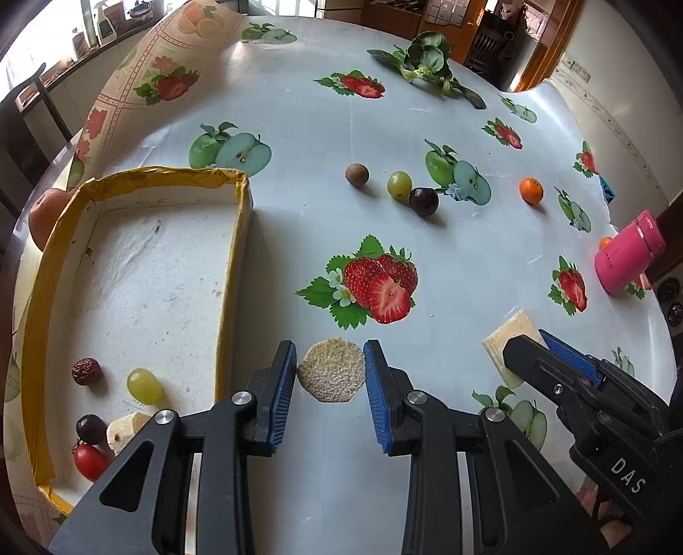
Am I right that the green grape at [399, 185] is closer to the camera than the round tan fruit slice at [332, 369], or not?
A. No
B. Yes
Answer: A.
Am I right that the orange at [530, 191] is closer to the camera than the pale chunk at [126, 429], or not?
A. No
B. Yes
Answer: A.
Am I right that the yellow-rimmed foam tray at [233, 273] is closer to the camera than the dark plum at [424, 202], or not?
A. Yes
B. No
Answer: A.
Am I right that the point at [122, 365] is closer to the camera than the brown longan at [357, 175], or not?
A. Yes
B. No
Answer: A.
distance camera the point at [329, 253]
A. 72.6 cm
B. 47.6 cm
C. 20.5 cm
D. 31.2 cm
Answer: C.
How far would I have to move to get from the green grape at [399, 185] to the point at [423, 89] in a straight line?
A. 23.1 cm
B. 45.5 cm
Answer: A.
